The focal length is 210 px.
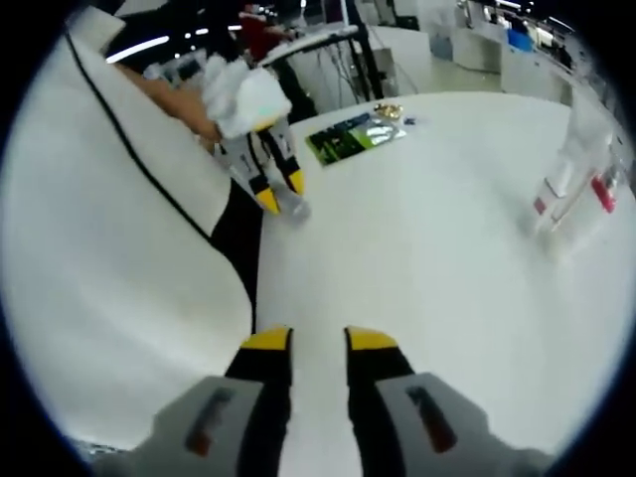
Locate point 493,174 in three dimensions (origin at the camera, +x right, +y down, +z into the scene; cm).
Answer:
(25.8, -9.1, 21.7)

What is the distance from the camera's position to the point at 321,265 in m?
0.242

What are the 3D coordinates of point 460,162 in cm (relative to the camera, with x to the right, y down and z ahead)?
(21.3, -11.1, 24.7)

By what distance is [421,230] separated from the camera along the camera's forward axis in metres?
0.222

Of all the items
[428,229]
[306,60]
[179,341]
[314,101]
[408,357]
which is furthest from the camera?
[314,101]

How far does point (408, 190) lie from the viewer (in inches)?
9.99

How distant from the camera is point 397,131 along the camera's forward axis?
319 millimetres

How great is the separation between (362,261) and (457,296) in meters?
0.114

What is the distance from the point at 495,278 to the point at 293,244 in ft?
0.823

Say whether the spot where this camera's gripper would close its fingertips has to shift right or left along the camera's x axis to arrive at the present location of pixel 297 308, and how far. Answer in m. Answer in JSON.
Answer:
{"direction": "left", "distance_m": 0.036}

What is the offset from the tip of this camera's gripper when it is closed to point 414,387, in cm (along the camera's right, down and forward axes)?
(2.2, -0.2, -7.5)

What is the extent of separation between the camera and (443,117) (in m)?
0.307

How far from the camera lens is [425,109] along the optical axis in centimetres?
33.3

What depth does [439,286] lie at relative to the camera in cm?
18.4

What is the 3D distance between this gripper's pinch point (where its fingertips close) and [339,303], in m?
0.087

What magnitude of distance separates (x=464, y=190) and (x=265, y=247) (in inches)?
11.24

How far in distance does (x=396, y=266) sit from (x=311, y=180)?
0.188 meters

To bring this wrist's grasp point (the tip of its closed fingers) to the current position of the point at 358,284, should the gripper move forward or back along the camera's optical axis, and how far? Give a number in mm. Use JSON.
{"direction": "forward", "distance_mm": 89}

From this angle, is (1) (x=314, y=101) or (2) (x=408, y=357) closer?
(2) (x=408, y=357)

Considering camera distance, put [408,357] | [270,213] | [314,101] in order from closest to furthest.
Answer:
[408,357]
[270,213]
[314,101]

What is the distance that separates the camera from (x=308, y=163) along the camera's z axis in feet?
1.134

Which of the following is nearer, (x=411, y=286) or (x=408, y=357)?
(x=408, y=357)

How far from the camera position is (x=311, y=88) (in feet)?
4.866

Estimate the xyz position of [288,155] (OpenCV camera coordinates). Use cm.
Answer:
(-3.9, -10.4, 25.3)

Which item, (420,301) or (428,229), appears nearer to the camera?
(420,301)

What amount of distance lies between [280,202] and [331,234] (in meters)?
0.099

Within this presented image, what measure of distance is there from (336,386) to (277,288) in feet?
0.438
